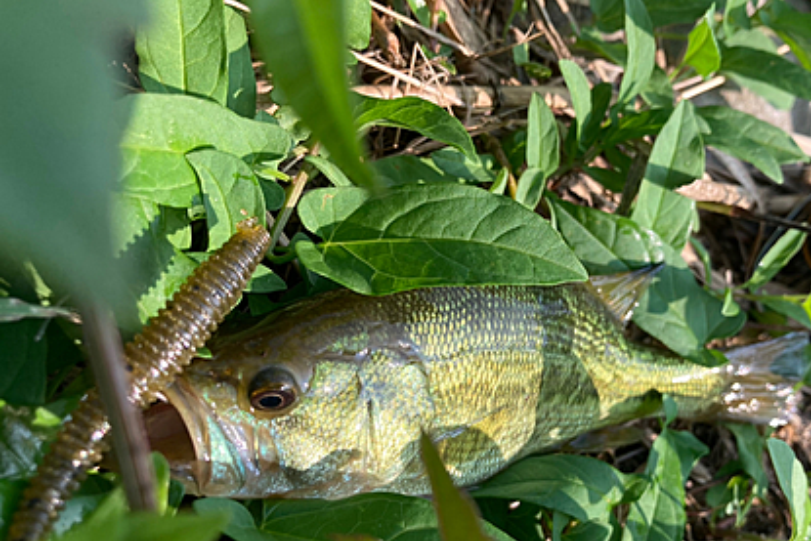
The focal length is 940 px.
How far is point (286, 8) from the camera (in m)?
0.127
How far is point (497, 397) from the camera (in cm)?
33.7
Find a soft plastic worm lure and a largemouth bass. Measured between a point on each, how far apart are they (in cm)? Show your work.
Soft plastic worm lure: at (145, 375), depth ~ 24.4 cm
Largemouth bass: at (434, 383), depth ~ 31.9 cm
Offset across the image ~ 7.1 cm
Depth offset = 31.9 - 24.4 = 7.5 cm
Distance = sqrt(offset across the image**2 + depth offset**2) = sqrt(7.1**2 + 7.5**2) = 10.3 cm
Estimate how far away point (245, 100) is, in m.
0.285
